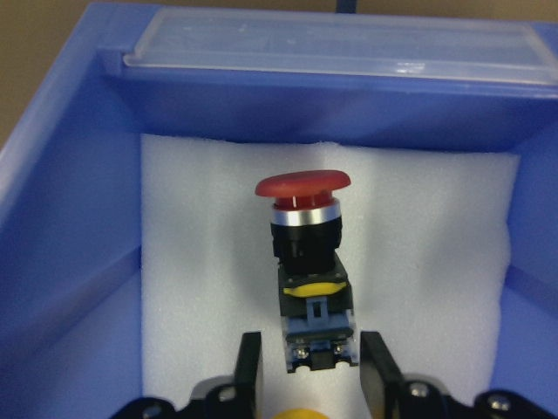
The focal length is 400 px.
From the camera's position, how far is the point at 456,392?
209 millimetres

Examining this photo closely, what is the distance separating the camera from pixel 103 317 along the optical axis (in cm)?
16.4

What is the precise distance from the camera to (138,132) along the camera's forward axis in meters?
0.183

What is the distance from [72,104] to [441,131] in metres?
0.144

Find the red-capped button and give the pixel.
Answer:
(305, 245)

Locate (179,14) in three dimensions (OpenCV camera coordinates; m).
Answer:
(-0.041, -0.075, 0.156)

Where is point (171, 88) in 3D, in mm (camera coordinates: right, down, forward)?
(-42, -44, 150)

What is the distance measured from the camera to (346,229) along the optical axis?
0.641 ft

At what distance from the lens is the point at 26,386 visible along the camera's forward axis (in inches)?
4.64

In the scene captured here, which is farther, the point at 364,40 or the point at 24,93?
the point at 24,93

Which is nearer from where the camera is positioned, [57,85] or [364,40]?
[57,85]

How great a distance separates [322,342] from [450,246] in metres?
0.082

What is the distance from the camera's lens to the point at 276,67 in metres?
0.144

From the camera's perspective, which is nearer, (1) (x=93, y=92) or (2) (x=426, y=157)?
(1) (x=93, y=92)

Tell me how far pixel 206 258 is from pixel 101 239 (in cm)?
5.4

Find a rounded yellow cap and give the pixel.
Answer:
[300, 414]

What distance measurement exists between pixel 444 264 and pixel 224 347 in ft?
0.388

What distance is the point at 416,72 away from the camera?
14.6 cm

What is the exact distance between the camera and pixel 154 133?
18.8cm
